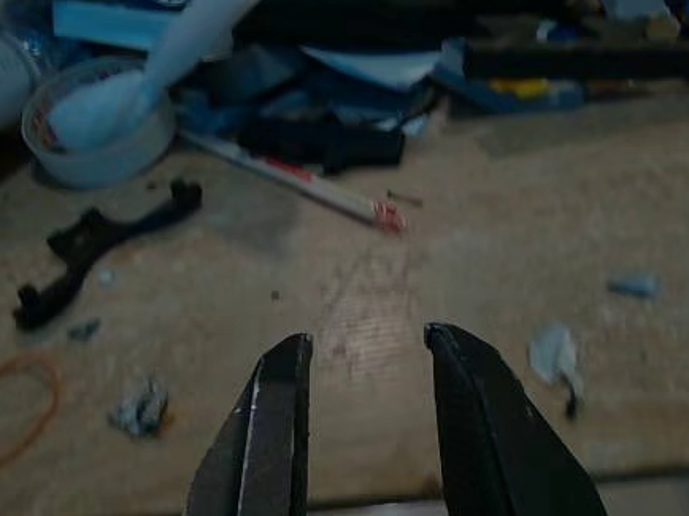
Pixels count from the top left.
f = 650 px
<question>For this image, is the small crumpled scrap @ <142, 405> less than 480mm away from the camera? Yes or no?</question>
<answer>yes</answer>
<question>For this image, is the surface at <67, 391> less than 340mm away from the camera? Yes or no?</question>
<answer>yes</answer>
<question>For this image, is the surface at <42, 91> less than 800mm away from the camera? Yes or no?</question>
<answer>yes</answer>
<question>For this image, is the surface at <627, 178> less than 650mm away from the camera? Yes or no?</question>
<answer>yes</answer>
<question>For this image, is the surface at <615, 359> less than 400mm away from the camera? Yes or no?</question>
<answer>yes</answer>
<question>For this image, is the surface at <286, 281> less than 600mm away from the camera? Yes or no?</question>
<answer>yes</answer>
